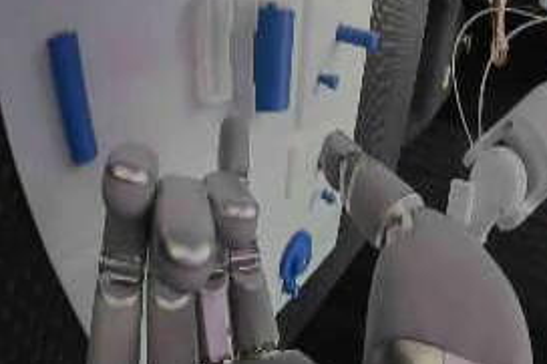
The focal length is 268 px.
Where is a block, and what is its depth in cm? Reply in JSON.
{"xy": [274, 53], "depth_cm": 17.1}
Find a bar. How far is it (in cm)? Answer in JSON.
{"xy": [67, 93], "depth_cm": 9.2}
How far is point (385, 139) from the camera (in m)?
0.561
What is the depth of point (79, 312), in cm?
14.1
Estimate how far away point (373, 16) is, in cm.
33.4
